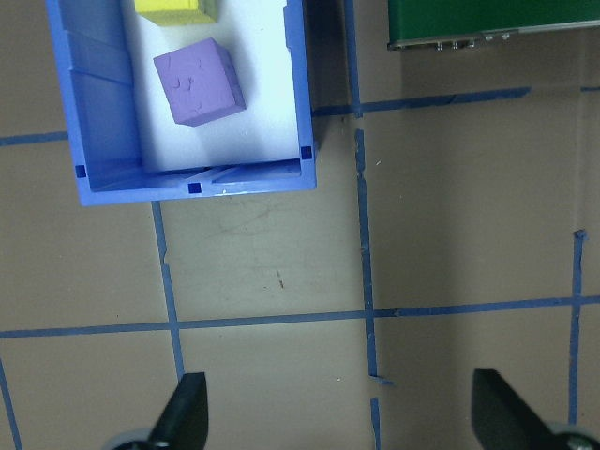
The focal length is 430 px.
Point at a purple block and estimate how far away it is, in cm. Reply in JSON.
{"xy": [199, 79], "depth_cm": 39.1}
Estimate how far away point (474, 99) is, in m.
0.464
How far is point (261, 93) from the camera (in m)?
0.448
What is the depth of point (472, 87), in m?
0.462
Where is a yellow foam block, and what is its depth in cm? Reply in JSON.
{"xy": [170, 14], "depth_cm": 39.4}
